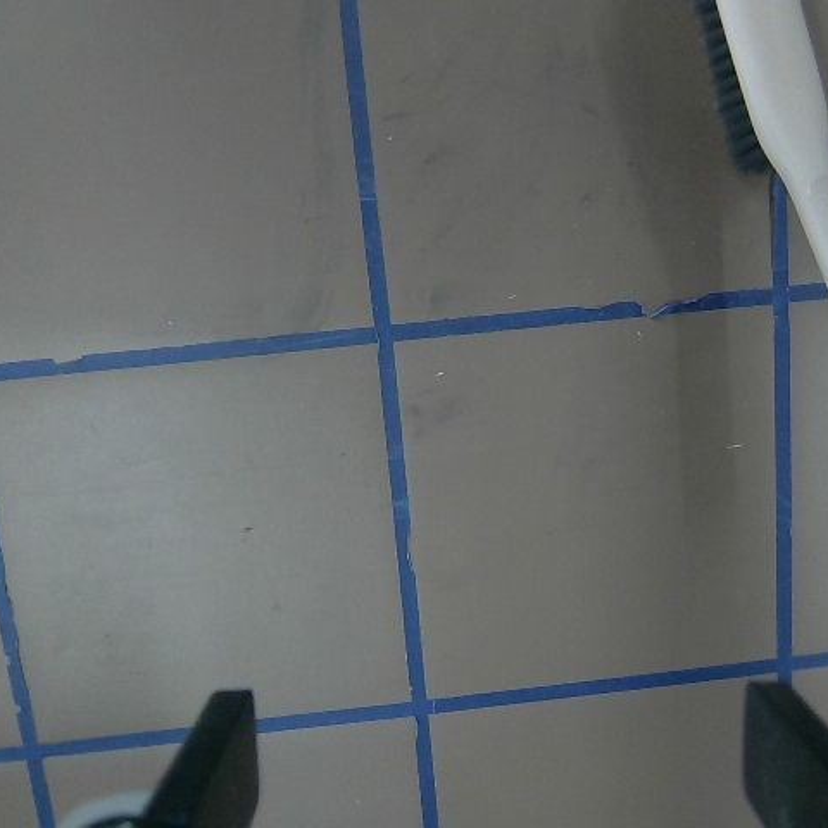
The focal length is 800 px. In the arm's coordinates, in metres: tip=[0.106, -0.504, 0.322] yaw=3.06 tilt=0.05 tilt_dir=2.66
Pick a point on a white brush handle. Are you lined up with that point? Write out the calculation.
White brush handle: pixel (768, 33)
Spot straight below the gripper: (433, 450)
Error right in the image ≈ 0.169 m
Error up in the image ≈ 0.219 m
Image right, in the arm's axes = (cos(yaw), sin(yaw)) = (cos(3.06), sin(3.06)) = (-0.997, 0.082)
Image up, in the arm's axes = (-sin(yaw), cos(yaw)) = (-0.082, -0.997)
Move = error right · image right + error up · image up = 0.169 · (-0.997, 0.082) + 0.219 · (-0.082, -0.997) = (-0.186, -0.204) m
Goal = tip + move = (0.106, -0.504) + (-0.186, -0.204) = (-0.080, -0.708) m
Distance to move = √((-0.186)² + (-0.204)²) = 0.276 m
Lined up (within 0.02 m)? 0.276 ≥ 0.02, so no
